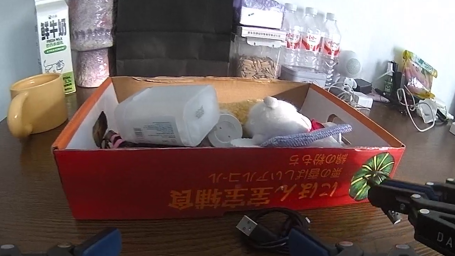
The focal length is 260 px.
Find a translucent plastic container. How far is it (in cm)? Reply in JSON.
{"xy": [160, 115], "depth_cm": 22.1}
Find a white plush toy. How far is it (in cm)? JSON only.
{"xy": [272, 118], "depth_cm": 24.5}
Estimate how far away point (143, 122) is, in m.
0.227
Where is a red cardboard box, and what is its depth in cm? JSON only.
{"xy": [119, 183], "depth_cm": 19.0}
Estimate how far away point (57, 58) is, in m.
0.469
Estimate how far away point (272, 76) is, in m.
0.571
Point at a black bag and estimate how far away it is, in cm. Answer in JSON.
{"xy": [174, 12], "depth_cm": 49.4}
